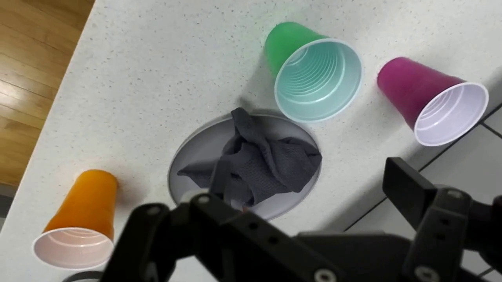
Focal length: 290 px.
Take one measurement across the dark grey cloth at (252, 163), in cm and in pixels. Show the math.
Real span ~ 13.3 cm
Edge pixels: (226, 149), (301, 189)
Span in pixels = sqrt((301 - 226)**2 + (189 - 149)**2) = 85 px
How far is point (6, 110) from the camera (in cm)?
122.6
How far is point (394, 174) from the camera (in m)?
0.149
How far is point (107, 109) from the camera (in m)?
0.381
